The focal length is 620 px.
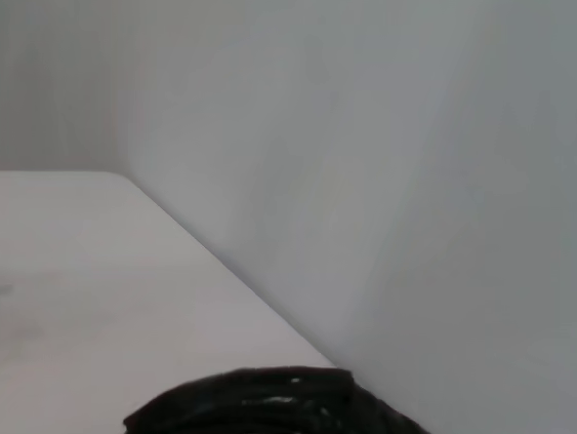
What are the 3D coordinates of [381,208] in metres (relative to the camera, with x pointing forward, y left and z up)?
(0.496, -0.075, 0.007)

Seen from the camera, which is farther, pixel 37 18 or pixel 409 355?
pixel 37 18

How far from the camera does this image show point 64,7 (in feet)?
2.97

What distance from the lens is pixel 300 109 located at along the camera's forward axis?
55.4 centimetres

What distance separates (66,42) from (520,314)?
0.75m

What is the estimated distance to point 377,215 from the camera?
49.9 cm

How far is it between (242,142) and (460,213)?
0.26m

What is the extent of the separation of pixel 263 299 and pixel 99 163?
374 mm

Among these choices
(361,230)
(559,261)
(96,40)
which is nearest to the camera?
(559,261)

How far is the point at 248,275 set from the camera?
63.3cm

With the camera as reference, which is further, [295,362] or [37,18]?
[37,18]

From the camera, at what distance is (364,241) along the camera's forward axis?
513 millimetres

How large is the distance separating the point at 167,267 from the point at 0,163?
28.50 inches

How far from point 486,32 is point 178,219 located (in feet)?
1.38

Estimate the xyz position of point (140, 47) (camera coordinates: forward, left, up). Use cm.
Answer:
(74.8, 17.7, 20.3)

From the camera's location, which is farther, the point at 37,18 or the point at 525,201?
the point at 37,18

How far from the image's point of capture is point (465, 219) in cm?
44.0

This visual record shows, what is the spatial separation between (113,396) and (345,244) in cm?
21.8

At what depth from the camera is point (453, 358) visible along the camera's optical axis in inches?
18.05

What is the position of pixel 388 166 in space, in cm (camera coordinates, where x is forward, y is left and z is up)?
(48.6, -7.9, 4.0)

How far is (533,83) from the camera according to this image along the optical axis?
395 mm

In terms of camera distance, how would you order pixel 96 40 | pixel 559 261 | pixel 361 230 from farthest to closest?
pixel 96 40
pixel 361 230
pixel 559 261

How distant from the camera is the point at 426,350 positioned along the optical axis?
47.5 cm
